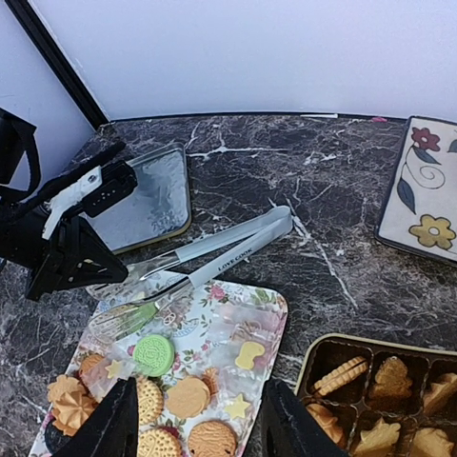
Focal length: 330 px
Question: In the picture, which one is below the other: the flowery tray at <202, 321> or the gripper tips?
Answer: In the picture, the gripper tips are below the flowery tray at <202, 321>.

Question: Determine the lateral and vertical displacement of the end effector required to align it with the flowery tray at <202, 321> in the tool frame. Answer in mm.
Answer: You'd move 2 millimetres right and 133 millimetres down.

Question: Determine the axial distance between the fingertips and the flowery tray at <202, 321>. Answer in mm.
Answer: 185 millimetres from the fingertips.

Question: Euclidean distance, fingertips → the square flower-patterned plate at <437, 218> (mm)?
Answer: That's about 308 millimetres.

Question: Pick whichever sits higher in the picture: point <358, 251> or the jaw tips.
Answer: In the picture, point <358, 251> appears higher than the jaw tips.

